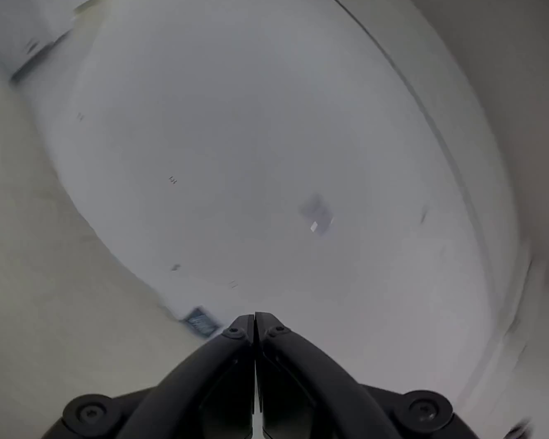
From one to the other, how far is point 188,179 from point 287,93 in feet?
2.675

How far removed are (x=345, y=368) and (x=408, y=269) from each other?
0.864 metres

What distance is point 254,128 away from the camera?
126.3 centimetres

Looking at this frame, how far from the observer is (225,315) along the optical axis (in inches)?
46.47

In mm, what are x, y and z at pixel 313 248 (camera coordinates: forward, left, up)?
(1357, -229, -170)

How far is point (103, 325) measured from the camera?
49.3cm

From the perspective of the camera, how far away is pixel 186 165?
1.137m

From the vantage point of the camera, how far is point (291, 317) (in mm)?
1302

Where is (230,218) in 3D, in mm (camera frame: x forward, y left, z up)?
(1206, 231, 7)

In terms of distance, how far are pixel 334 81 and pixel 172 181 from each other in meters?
1.291

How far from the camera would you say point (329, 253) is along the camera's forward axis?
1390 mm

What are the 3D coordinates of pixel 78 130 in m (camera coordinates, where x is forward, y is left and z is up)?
(0.928, 1.074, 0.490)

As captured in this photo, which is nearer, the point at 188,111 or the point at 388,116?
the point at 188,111

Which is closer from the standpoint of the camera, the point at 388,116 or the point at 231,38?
the point at 231,38

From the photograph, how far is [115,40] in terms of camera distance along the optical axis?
973mm

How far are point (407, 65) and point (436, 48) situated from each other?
35.8 centimetres

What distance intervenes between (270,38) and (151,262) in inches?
63.87

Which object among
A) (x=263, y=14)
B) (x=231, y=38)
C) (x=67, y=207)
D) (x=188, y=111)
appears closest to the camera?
(x=67, y=207)

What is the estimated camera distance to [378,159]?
154.3 centimetres

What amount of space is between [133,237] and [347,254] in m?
1.234

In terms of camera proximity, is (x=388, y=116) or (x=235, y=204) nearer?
(x=235, y=204)

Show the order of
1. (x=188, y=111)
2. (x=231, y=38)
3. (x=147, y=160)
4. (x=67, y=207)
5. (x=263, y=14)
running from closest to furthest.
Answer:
(x=67, y=207) → (x=147, y=160) → (x=188, y=111) → (x=231, y=38) → (x=263, y=14)

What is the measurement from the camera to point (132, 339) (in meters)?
0.555
